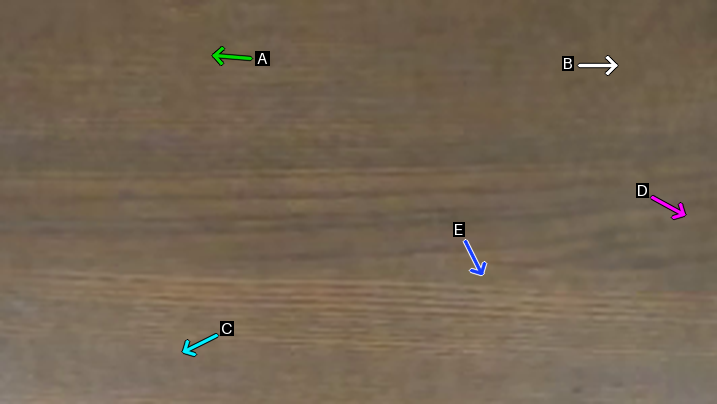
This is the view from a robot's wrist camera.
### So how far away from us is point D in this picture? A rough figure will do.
31 centimeters.

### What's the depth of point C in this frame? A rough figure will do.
31 centimeters.

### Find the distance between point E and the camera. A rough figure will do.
31 centimeters.

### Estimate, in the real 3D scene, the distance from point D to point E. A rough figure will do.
7 centimeters.

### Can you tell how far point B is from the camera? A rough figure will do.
31 centimeters.

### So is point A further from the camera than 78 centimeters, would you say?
No.

